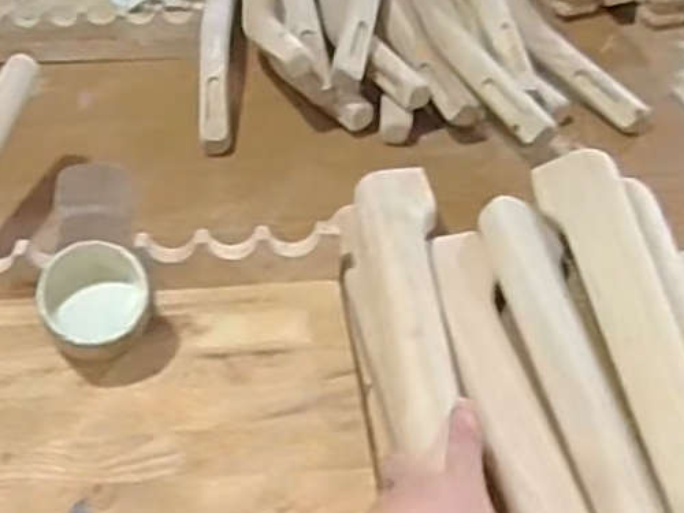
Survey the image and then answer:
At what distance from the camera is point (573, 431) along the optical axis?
1.907ft

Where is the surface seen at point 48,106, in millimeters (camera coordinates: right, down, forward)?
(-354, -181, 965)

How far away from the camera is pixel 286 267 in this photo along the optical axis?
68.4 cm

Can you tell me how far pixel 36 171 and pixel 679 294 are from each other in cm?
63.8

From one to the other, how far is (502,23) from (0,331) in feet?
1.998

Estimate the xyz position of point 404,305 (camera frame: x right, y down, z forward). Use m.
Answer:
(0.044, 0.035, 0.629)

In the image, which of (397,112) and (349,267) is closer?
(349,267)

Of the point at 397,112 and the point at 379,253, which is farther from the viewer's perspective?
the point at 397,112

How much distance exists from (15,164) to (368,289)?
0.450 metres

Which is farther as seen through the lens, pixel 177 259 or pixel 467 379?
pixel 177 259

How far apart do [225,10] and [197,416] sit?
58.2 cm

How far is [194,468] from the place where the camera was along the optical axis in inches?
22.38

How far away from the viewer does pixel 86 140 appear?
3.025 feet

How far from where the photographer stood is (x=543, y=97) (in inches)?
35.87

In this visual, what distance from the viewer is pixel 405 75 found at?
909mm

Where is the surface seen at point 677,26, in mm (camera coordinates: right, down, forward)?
(438, -305, 1134)

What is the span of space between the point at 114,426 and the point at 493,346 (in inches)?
11.17

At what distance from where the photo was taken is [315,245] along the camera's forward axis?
692 mm

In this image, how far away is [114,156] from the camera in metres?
0.903

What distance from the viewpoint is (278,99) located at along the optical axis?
0.985 meters

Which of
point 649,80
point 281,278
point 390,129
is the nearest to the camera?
point 281,278

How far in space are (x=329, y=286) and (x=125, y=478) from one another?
23.3cm

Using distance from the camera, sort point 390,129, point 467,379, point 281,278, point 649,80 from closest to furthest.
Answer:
point 467,379, point 281,278, point 390,129, point 649,80
